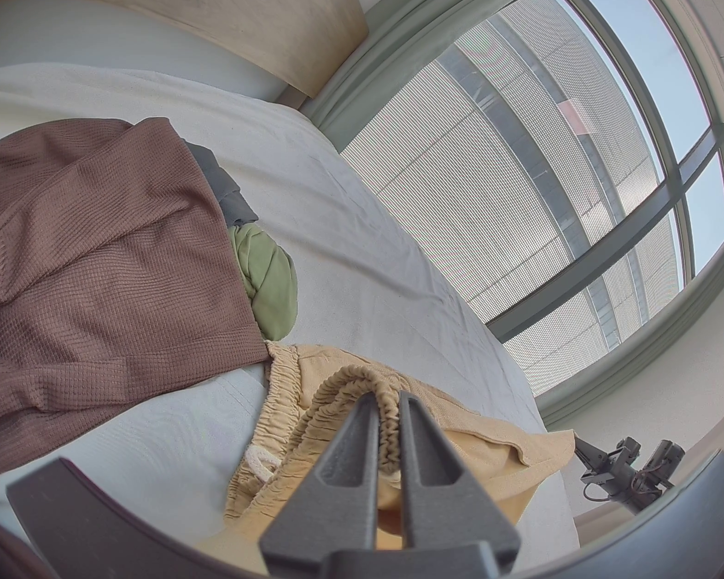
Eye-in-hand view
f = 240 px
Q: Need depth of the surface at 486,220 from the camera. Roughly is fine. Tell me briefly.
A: Maybe 43 inches.
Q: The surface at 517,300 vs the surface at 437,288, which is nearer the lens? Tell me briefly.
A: The surface at 437,288, by the look of it.
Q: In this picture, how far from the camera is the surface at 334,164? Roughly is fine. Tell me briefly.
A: Depth: 31 inches.
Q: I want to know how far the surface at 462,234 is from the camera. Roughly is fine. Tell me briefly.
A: Around 45 inches.
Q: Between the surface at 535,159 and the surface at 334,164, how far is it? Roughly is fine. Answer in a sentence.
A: My estimate is 39 inches.
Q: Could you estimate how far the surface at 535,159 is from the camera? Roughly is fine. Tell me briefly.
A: Somewhere near 35 inches.
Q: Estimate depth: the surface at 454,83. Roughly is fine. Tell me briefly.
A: Close to 32 inches.
